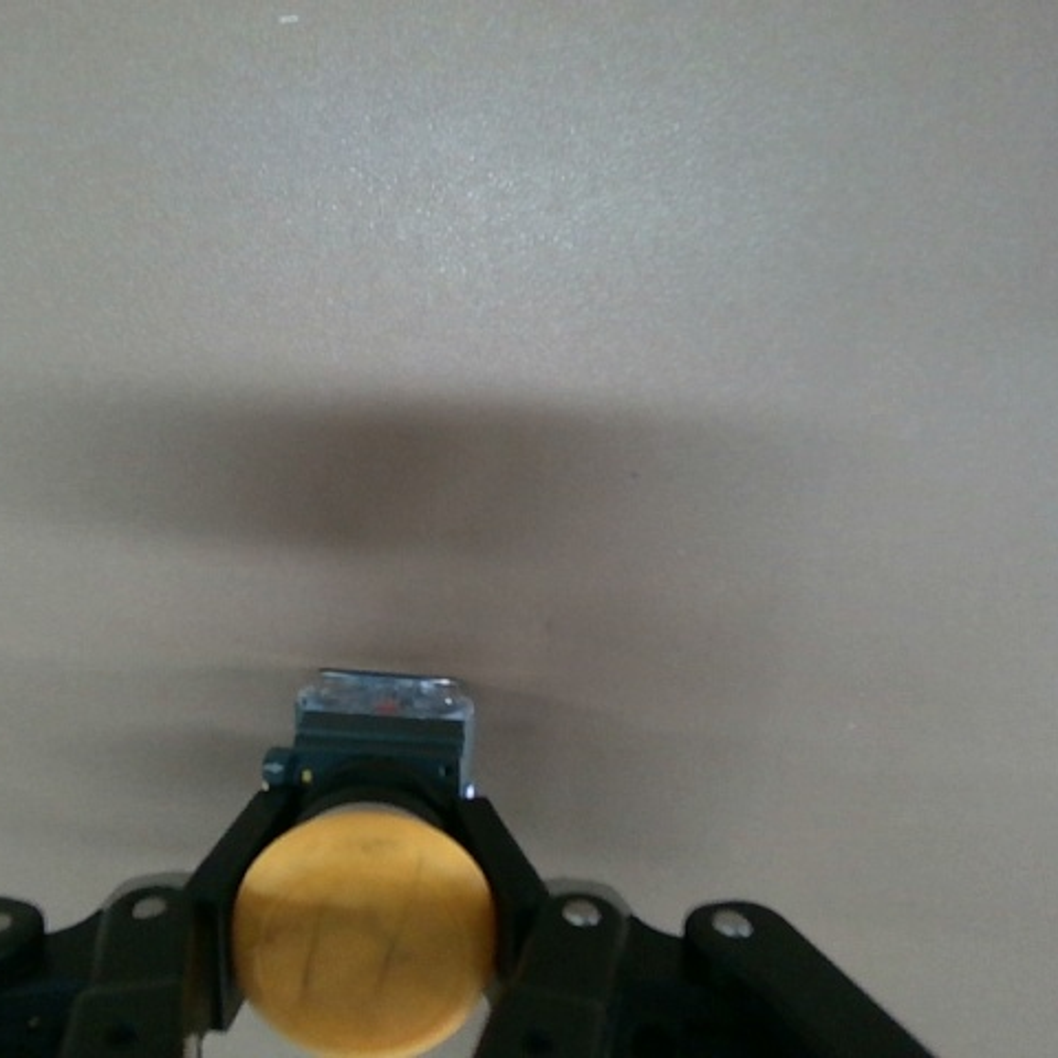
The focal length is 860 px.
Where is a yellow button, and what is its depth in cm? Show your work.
Position in the image: (364, 913)
Endpoints: (234, 933), (492, 933)
Span in the image = 492 - 234 = 258 px
Actual span ~ 3.8 cm
Depth = focal length * actual span / span in the image = 860 * 3.8 / 258 = 12.7 cm
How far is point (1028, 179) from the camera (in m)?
0.167
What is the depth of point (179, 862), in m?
0.203
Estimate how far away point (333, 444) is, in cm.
18.1
